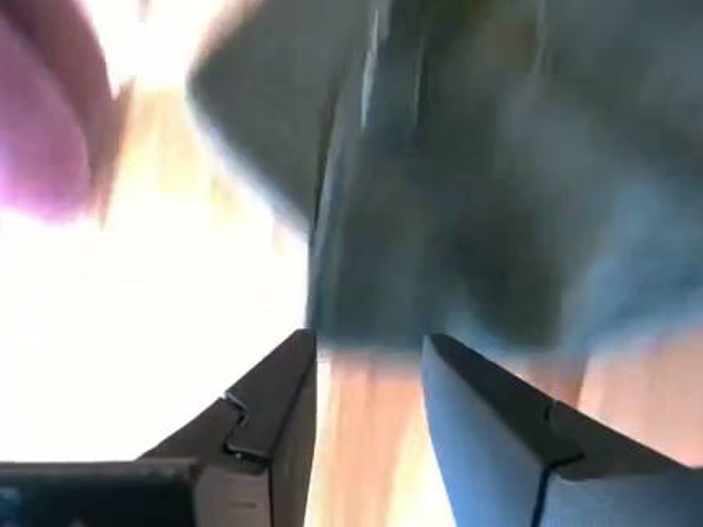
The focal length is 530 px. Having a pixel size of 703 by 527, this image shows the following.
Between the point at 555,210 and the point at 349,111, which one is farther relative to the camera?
the point at 349,111

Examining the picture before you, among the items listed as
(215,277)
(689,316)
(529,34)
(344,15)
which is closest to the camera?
(689,316)

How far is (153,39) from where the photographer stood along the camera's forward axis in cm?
30.0

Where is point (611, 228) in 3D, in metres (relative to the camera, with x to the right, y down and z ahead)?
(0.060, -0.008, 0.124)

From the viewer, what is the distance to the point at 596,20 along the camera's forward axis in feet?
0.428

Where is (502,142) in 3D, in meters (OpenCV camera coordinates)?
(0.039, -0.031, 0.138)

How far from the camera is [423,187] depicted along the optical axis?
0.144 meters

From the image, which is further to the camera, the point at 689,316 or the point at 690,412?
the point at 690,412

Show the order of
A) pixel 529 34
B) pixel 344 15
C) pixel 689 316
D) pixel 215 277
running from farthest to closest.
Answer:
pixel 215 277
pixel 344 15
pixel 529 34
pixel 689 316

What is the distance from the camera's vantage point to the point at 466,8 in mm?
149

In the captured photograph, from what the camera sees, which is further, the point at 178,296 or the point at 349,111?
the point at 178,296

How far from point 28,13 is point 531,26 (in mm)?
243

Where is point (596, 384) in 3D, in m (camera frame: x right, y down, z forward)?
(0.072, 0.036, 0.158)

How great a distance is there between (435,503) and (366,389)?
4.6cm

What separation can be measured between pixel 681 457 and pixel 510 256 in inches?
2.98

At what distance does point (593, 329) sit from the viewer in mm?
123

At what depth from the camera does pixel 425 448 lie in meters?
0.184

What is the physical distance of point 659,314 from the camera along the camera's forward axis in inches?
4.68

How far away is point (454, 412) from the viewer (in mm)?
86

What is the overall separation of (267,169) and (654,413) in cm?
13.4

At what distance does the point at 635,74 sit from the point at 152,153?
0.785ft

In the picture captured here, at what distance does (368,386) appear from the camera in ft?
0.652

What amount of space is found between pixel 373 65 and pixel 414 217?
0.165 ft
